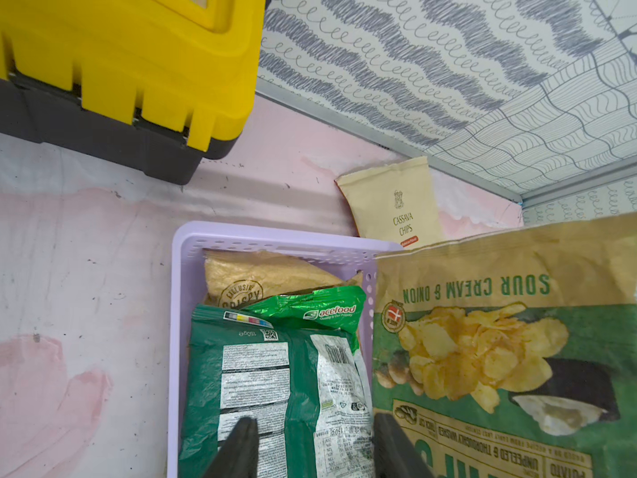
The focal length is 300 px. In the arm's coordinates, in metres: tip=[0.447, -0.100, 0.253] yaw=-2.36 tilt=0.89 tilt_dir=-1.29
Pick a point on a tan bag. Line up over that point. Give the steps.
Tan bag: pixel (388, 194)
Where the gripper would land: (200, 385)
Offset right in the image ≈ 0.252 m
Offset up in the image ≈ 0.240 m
Image right, in the arm's axes = (cos(yaw), sin(yaw)) = (cos(-2.36), sin(-2.36)) = (-0.710, -0.704)
Image up, in the arm's axes = (-sin(yaw), cos(yaw)) = (0.704, -0.710)
Move = offset right × image right + offset up × image up = 0.252 × (-0.710, -0.704) + 0.240 × (0.704, -0.710) = (-0.010, -0.348) m
Target = tip + move = (0.447, -0.100) + (-0.010, -0.348) = (0.437, -0.448) m
Length of the move = √((-0.010)² + (-0.348)²) = 0.348 m
Lined up before moving (within 0.02 m)? 0.348 ≥ 0.02, so no
